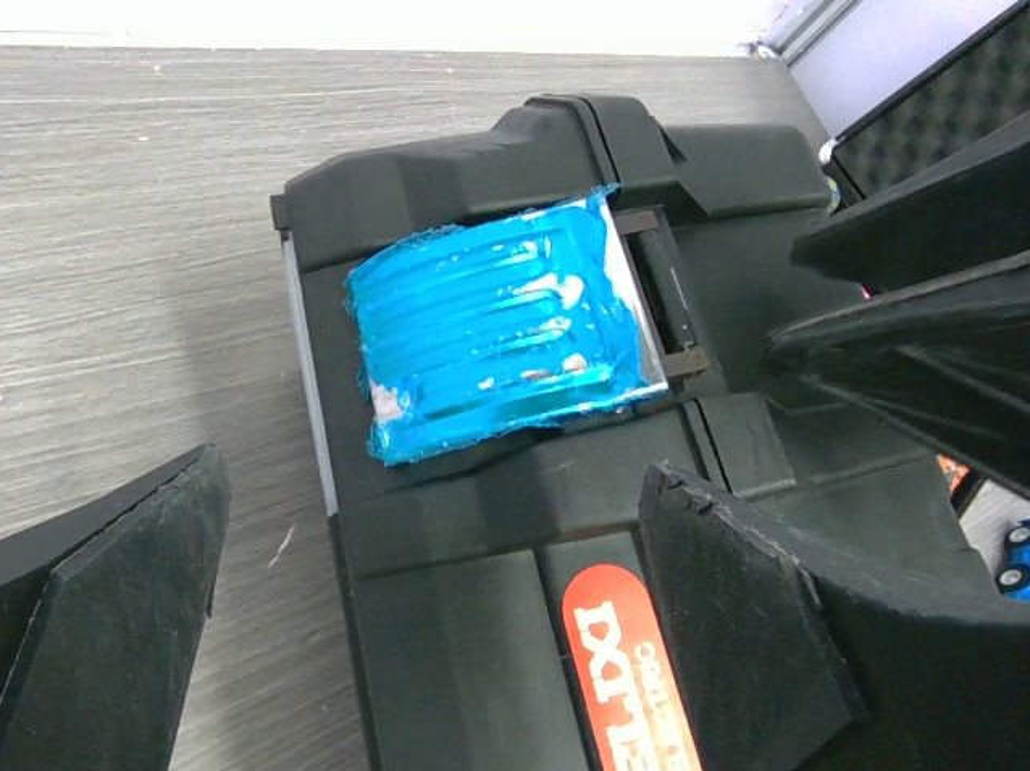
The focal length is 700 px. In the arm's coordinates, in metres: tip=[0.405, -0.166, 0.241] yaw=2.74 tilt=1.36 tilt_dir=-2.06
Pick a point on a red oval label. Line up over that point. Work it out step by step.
Red oval label: at (641, 729)
Going straight down, the gripper lands at: (360, 539)
Error right in the image ≈ 0.072 m
Error up in the image ≈ -0.049 m
Image right, in the arm's axes = (cos(yaw), sin(yaw)) = (cos(2.74), sin(2.74)) = (-0.920, 0.391)
Image up, in the arm's axes = (-sin(yaw), cos(yaw)) = (-0.391, -0.920)
Move = error right × image right + error up × image up = 0.072 × (-0.920, 0.391) + (-0.049) × (-0.391, -0.920) = (-0.047, 0.073) m
Target = tip + move = (0.405, -0.166) + (-0.047, 0.073) = (0.358, -0.093) m
Distance to move = √((-0.047)² + 0.073²) = 0.087 m
Lined up before moving (within 0.02 m)? 0.087 ≥ 0.02, so no
